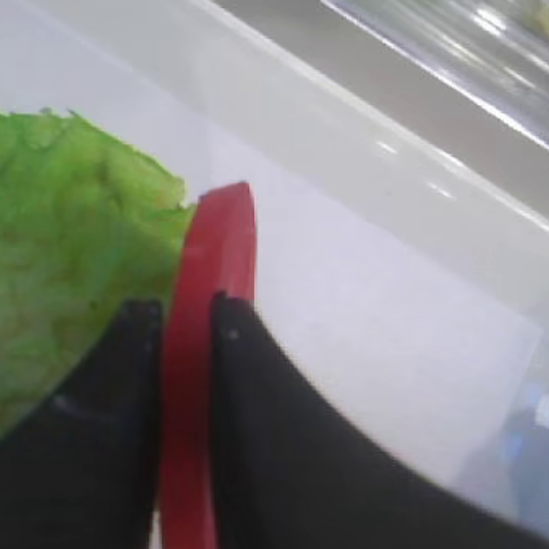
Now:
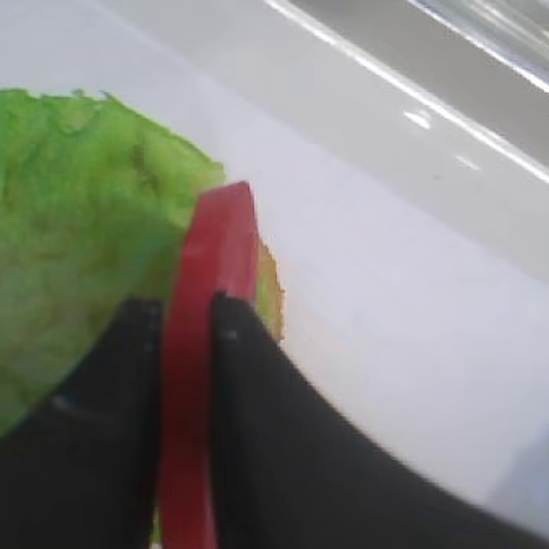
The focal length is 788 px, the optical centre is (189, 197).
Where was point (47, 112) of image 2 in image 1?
[16, 129]
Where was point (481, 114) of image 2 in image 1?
[432, 133]
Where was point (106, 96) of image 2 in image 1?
[72, 114]
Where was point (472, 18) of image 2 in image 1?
[421, 43]
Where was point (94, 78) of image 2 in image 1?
[63, 97]
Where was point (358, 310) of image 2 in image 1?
[315, 320]
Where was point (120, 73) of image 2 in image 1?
[88, 92]
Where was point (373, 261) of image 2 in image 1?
[329, 273]
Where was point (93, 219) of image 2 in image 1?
[59, 232]
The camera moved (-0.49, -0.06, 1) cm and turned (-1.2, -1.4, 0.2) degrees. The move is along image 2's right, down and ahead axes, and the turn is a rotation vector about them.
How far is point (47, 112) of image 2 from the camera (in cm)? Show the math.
In image 1: (16, 129)
Lens distortion: small
Without the rotation = (16, 129) rotated by (1.2, 1.4, -0.2) degrees = (35, 113)
Parallax in x = 35 - 47 = -12 px
Pixels from centre = 35 - 189 = -154 px
Depth = (focal length * move right - pixels from centre * move ahead) / parallax = (788 * (-0.49) - (-154) * 1) / (-12) = (-386.12 - (-154)) / (-12) = -232.12 / (-12) = 19.3 cm
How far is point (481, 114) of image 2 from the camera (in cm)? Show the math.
In image 1: (432, 133)
Lens distortion: small
Without the rotation = (432, 133) rotated by (1.2, 1.4, -0.2) degrees = (453, 115)
Parallax in x = 453 - 481 = -28 px
Pixels from centre = 453 - 189 = 264 px
Depth = (focal length * move right - pixels from centre * move ahead) / parallax = (788 * (-0.49) - 264 * 1) / (-28) = (-386.12 - 264) / (-28) = -650.12 / (-28) = 23.2 cm
